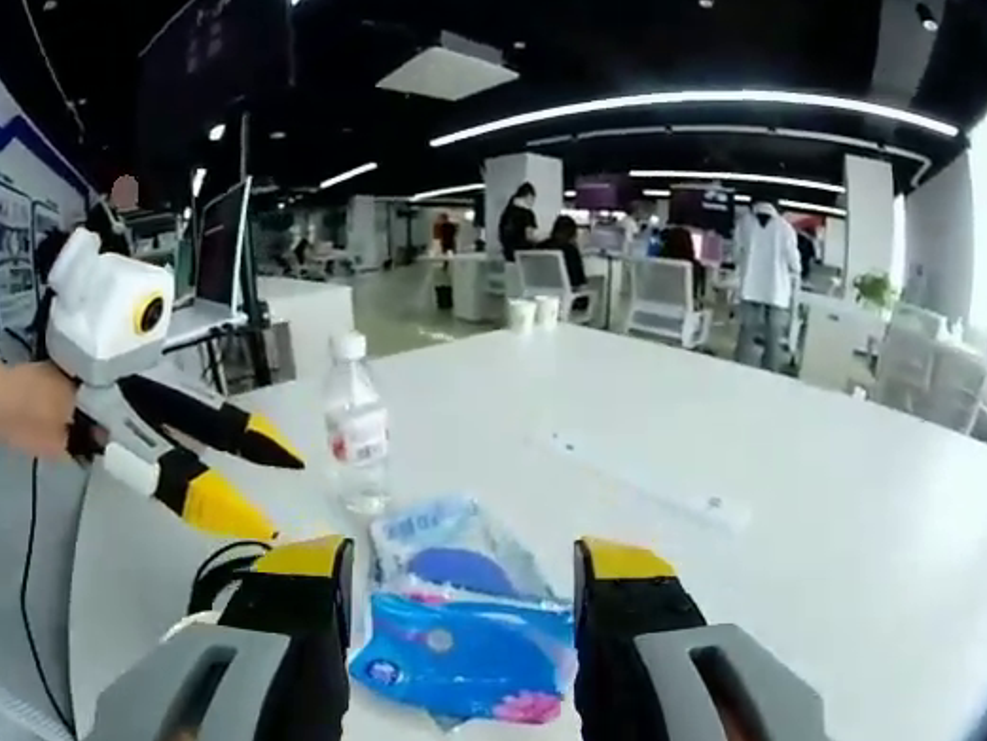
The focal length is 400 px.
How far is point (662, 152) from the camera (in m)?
4.494
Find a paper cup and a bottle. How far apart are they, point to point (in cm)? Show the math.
Paper cup: pixel (521, 311), depth ~ 102.6 cm
Bottle: pixel (357, 417), depth ~ 33.8 cm
Gap in the image plane ~ 31.5 cm
Depth gap = 102.6 - 33.8 = 68.8 cm
Total distance = sqrt(gap in the image plane**2 + depth gap**2) = sqrt(31.5**2 + 68.8**2) = 75.7 cm
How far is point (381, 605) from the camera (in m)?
0.206
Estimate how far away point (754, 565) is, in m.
0.254
